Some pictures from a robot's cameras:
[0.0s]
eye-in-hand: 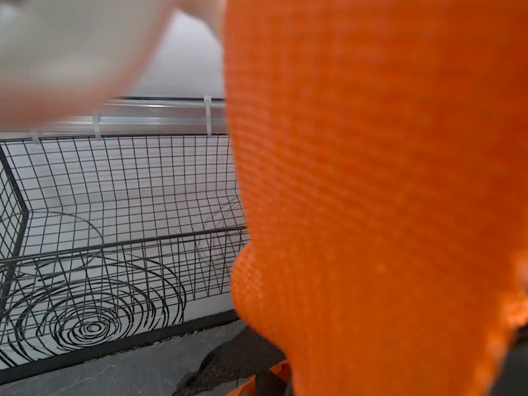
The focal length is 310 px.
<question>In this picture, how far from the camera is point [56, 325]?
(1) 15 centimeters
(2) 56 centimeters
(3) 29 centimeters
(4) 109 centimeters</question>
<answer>(2)</answer>
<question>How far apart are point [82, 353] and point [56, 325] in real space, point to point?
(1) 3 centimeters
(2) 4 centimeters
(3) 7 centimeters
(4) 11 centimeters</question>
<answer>(3)</answer>
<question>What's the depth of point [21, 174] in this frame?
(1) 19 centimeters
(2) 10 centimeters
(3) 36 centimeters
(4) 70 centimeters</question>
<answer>(3)</answer>
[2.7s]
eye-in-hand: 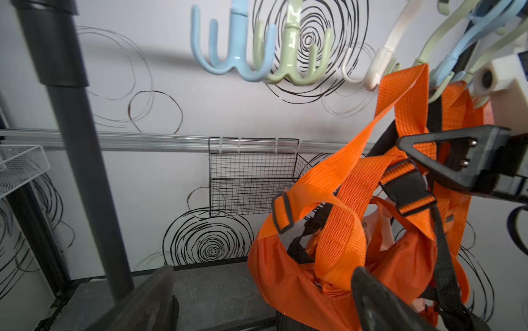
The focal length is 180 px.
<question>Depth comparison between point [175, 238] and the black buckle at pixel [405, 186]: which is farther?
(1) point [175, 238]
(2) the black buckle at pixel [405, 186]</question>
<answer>(1)</answer>
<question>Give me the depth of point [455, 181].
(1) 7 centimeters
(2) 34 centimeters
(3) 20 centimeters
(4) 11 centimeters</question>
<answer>(3)</answer>
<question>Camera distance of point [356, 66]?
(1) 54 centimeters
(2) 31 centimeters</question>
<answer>(1)</answer>
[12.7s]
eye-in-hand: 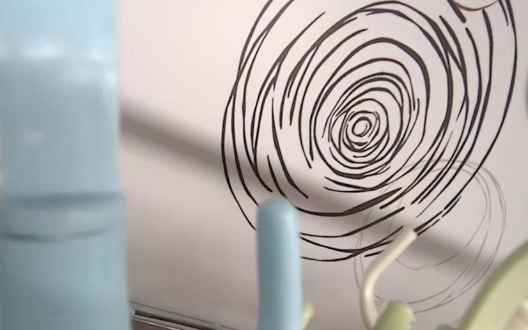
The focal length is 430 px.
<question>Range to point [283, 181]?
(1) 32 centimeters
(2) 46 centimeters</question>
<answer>(2)</answer>
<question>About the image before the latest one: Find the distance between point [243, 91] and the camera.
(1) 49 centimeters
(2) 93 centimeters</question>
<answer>(1)</answer>
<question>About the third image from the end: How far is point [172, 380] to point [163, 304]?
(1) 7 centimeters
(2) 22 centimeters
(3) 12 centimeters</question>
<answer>(3)</answer>
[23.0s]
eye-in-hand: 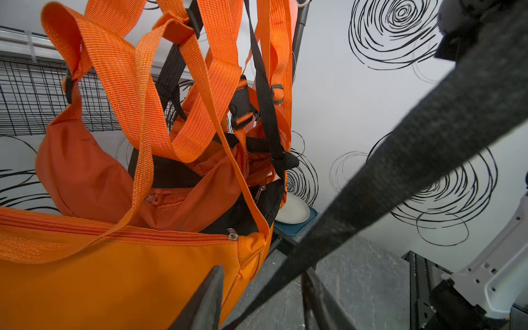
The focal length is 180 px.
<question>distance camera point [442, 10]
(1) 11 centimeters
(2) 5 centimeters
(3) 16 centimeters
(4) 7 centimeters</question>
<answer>(3)</answer>
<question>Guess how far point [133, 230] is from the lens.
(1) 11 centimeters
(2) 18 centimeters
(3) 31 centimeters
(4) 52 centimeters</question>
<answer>(2)</answer>
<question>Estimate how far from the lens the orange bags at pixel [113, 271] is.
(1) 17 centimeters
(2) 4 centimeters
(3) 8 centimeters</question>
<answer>(1)</answer>
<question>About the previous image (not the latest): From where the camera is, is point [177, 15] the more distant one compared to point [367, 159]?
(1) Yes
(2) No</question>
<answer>(2)</answer>
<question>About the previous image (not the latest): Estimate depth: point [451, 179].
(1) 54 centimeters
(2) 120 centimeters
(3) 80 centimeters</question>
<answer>(1)</answer>
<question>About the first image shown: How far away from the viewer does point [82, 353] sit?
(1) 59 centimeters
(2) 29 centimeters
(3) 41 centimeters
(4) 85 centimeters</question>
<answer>(1)</answer>
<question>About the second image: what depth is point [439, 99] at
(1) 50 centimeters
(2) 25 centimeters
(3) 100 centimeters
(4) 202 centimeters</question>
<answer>(2)</answer>
